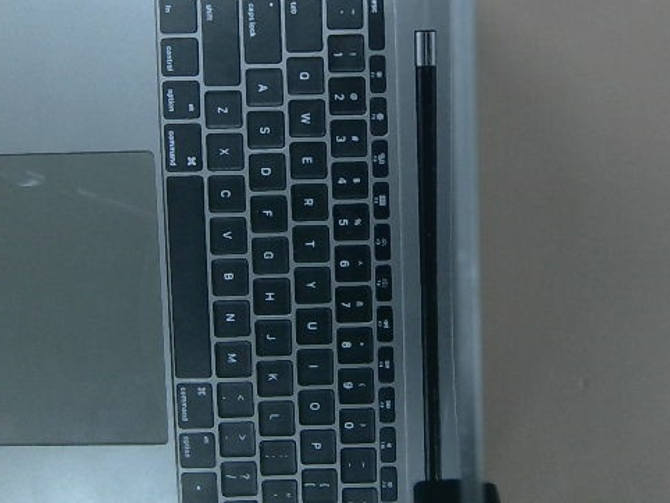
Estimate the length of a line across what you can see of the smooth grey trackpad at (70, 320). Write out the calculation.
Physical span ≈ 13.5 cm
Endpoints: (62, 155), (76, 443)
Apparent span = √((76 - 62)² + (443 - 155)²) = 288 px
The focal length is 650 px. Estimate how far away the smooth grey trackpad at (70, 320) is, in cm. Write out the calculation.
Depth = focal length · physical span / apparent span = 650 · 13.5 / 288 = 30.5 cm
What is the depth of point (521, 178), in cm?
30.6
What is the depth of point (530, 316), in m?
0.311
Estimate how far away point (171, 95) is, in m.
0.288
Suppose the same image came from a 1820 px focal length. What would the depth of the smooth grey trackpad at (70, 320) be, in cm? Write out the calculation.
Depth = focal length · physical span / apparent span = 1820 · 13.5 / 288 = 85.3 cm
